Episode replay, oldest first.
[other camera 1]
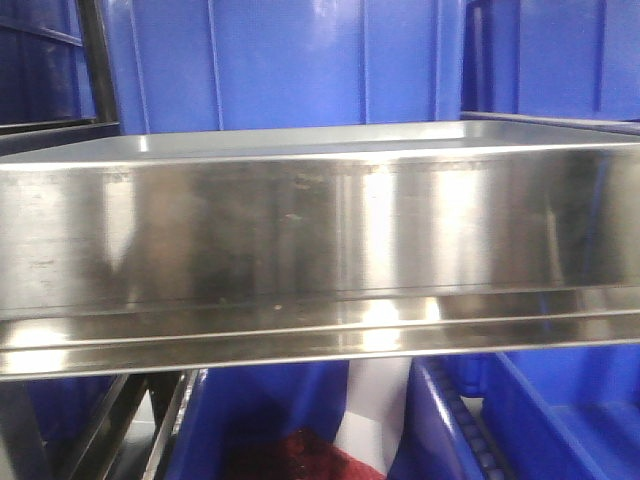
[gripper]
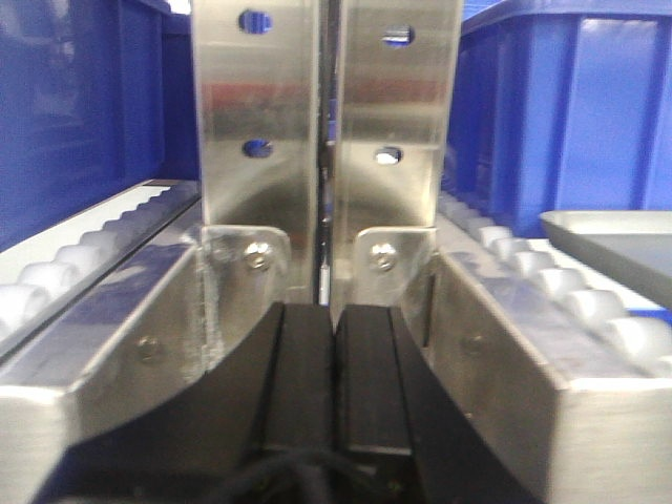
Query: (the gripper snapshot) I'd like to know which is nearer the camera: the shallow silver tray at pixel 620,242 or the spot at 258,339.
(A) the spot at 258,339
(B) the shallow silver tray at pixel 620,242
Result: (A)
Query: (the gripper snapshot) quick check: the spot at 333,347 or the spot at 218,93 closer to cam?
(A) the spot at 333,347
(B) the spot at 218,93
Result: (A)
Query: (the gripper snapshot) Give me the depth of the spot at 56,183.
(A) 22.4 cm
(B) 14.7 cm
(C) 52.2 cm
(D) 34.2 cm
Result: (D)
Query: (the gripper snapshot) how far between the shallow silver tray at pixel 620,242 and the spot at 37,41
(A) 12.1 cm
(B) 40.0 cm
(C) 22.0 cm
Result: (B)
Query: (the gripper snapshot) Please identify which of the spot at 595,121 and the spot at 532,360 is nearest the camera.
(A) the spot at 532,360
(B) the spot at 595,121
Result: (A)
